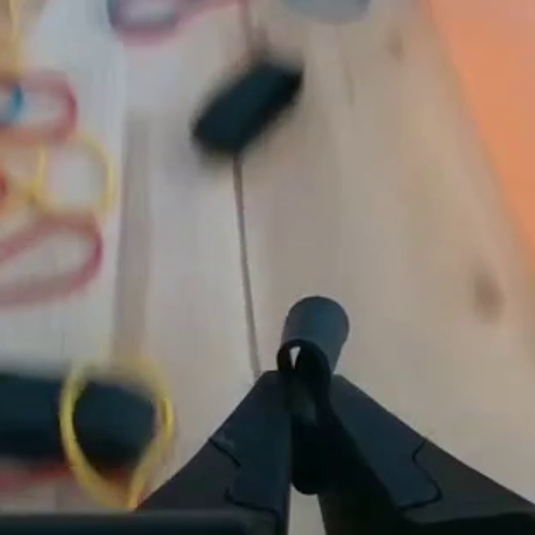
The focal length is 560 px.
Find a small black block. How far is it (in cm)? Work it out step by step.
Location: (251, 102)
Edge pixels: (228, 83), (269, 126)
Apparent size = √((269 - 228)² + (126 - 83)²) = 59 px
Physical size ≈ 2.5 cm
Depth = focal length × physical size / apparent size = 560 × 2.5 / 59 = 23.7 cm
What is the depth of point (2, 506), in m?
0.15
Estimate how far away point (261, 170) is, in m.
0.22
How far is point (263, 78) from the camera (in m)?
0.23
